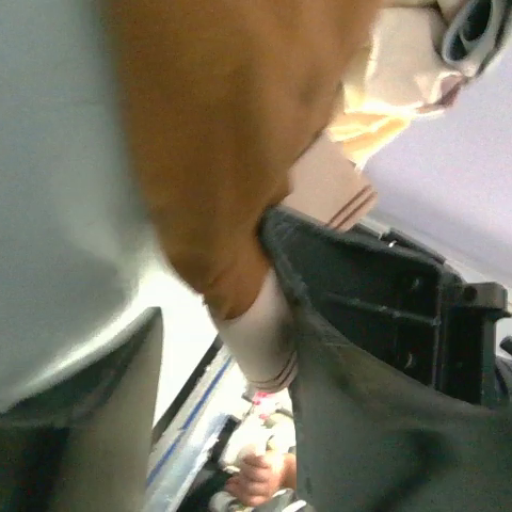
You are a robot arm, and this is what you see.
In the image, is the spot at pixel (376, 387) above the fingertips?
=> no
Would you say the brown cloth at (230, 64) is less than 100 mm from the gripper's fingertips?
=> yes
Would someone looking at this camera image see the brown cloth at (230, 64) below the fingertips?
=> no
